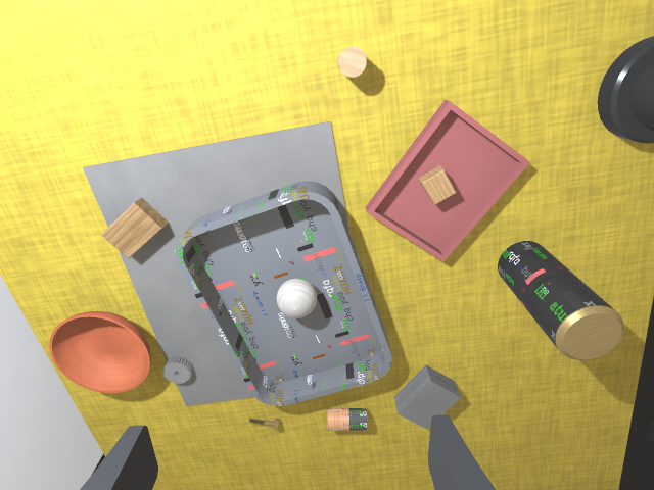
(1) Of the two, the ball at 296,298 and the gear at 178,370, which one is farther back?
Solution: gear
(2) Say the depth of the cylinder at 352,61. Measure in cm. Roughly is fine.
Solution: 34
(3) From where the camera sits, does the can at 560,302 lie nearer than the tray at 467,170? True or false?
Solution: True
(4) Which is further off, the spot at pixel 246,475 or the block at 437,185?
Solution: spot at pixel 246,475
(5) Of the spot at pixel 360,377 and the spot at pixel 235,420, which is a longer way from the camera?
Solution: spot at pixel 235,420
(6) distance camera the spot at pixel 7,150
Measure in cm. Roughly is fine.
Solution: 40
